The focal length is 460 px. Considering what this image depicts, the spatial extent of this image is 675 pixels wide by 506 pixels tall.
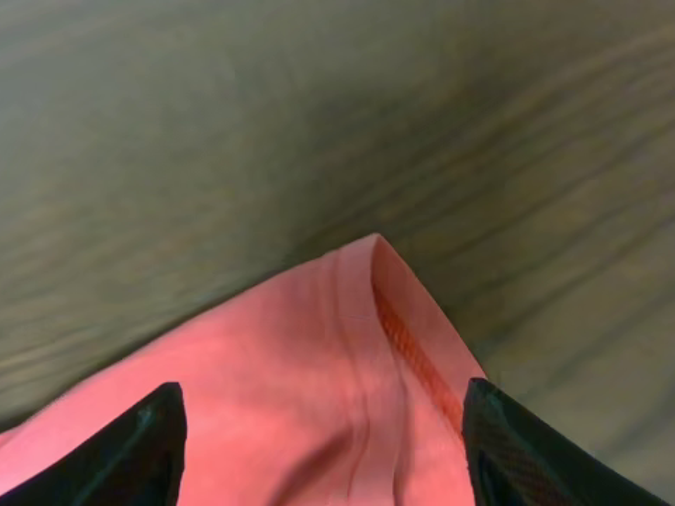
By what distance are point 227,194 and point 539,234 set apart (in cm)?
10.2

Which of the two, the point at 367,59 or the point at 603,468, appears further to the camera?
the point at 367,59

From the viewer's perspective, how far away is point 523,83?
146 millimetres

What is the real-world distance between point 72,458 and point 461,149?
5.12 inches

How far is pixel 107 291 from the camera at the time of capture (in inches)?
6.31

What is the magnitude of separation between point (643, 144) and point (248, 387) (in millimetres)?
142

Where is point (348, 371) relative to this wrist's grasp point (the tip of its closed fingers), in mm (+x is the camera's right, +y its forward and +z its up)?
(7, 45, -2)

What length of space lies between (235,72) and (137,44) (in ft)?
0.141

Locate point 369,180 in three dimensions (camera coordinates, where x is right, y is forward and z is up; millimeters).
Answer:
(10, 150, 24)

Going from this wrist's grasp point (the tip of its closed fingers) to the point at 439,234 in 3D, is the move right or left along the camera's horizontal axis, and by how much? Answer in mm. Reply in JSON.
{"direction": "right", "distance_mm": 36}

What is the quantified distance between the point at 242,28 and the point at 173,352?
11.7 centimetres

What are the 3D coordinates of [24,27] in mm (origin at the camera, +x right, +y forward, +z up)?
(-127, 179, 92)

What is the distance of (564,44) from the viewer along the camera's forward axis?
0.146 meters

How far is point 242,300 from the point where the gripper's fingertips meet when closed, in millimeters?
63

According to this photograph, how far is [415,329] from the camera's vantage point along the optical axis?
14.0cm

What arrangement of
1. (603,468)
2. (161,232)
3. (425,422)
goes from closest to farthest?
(603,468)
(425,422)
(161,232)

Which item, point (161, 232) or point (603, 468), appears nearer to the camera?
point (603, 468)

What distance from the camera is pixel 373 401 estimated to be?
0.450 ft

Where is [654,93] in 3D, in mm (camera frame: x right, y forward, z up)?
(96, 140, 48)

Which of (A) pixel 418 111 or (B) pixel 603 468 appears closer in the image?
(B) pixel 603 468

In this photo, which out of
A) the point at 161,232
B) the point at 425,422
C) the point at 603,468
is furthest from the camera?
the point at 161,232

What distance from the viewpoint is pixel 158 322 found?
156 millimetres

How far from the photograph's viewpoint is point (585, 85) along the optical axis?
0.144 meters

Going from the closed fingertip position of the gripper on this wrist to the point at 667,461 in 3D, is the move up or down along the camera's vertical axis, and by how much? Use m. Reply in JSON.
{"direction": "down", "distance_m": 0.024}

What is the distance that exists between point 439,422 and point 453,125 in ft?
0.302

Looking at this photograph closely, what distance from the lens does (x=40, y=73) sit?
6.89 inches

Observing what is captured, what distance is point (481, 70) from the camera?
0.488 ft
